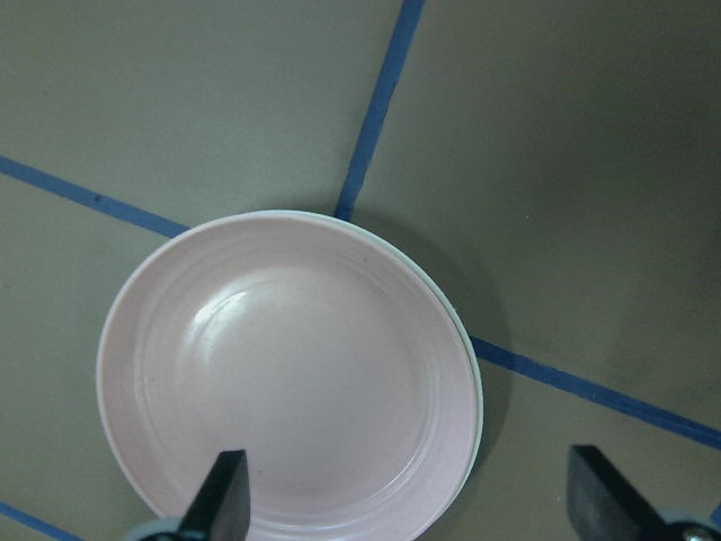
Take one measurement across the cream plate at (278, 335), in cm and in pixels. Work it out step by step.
Real size ~ 20.4 cm
Edges: (97, 375), (479, 375)
Size in pixels = 479 - 97 = 382 px
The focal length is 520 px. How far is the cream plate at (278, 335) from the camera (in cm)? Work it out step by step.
Distance = focal length * real size / size in pixels = 520 * 20.4 / 382 = 27.8 cm
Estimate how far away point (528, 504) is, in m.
0.296
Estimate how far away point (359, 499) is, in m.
0.300
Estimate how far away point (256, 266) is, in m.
0.280
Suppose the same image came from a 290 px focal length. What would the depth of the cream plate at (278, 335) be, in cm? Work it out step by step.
Distance = focal length * real size / size in pixels = 290 * 20.4 / 382 = 15.5 cm
